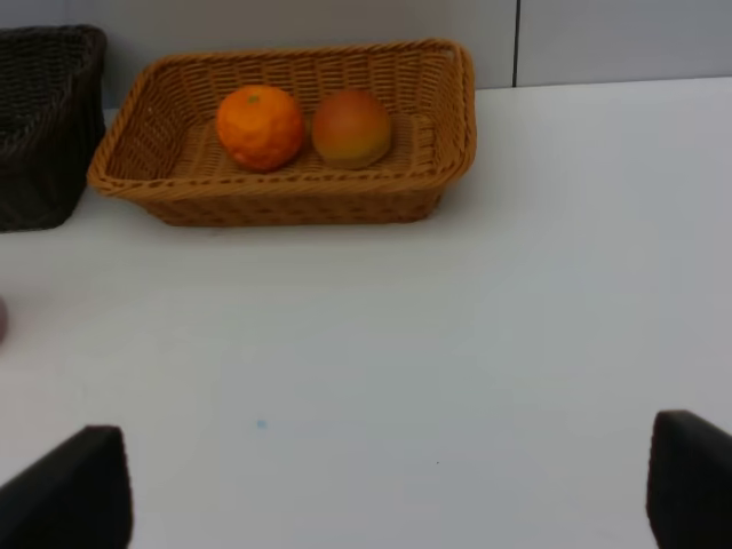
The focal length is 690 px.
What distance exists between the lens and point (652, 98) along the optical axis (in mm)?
639

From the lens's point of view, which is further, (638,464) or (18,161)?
(18,161)

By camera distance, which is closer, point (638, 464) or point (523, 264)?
point (638, 464)

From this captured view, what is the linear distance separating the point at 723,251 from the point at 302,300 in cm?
30.9

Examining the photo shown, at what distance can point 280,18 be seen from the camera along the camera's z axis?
638 mm

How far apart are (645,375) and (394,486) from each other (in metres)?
0.175

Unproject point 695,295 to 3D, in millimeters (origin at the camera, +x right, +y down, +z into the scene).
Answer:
(229, 11, 479)

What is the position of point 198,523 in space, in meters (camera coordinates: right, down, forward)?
(-0.097, 0.142, 0.407)

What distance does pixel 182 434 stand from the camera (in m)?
0.450

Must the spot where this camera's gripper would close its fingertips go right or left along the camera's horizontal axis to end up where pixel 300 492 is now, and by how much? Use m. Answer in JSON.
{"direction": "left", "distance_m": 0.043}

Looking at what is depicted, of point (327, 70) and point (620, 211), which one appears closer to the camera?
point (620, 211)

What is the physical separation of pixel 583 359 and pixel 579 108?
0.290 meters

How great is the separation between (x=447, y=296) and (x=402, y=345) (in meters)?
0.055

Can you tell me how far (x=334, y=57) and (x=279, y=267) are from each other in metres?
0.213

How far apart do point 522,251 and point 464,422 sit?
15.8cm

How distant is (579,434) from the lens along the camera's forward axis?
41.7 centimetres

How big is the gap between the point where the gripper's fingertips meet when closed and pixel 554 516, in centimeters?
30.1

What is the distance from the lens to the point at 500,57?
25.76 inches

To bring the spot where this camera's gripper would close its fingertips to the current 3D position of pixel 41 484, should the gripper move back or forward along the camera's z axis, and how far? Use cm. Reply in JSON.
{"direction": "back", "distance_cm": 2.4}

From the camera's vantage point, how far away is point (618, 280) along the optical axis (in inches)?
19.52

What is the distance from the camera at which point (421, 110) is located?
64.3 cm

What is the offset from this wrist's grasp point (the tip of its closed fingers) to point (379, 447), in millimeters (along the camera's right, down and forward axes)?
(5, 73, 307)

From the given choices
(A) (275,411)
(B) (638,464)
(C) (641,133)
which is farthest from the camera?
(C) (641,133)

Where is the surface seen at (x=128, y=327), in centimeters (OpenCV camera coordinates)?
(-17.6, 3.6, 51.9)

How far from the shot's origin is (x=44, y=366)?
1.651 ft

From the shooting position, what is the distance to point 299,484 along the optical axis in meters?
0.416

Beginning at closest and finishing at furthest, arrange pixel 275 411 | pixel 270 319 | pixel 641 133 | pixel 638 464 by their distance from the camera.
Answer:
1. pixel 638 464
2. pixel 275 411
3. pixel 270 319
4. pixel 641 133
